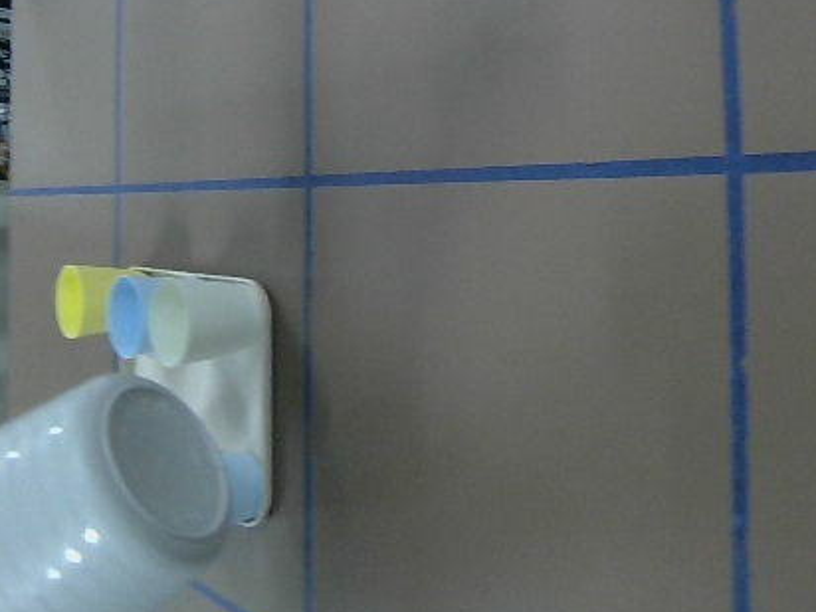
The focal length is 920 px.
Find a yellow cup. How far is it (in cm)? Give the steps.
Location: (82, 288)
Edge pixels: (97, 266), (97, 333)
Apparent size = 333 - 266 = 67 px
Actual size ≈ 7.0 cm
Distance = focal length · actual size / apparent size = 920 · 7.0 / 67 = 96.1 cm
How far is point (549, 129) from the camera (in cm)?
58.0
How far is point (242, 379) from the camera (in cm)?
84.7
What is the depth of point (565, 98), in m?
0.570
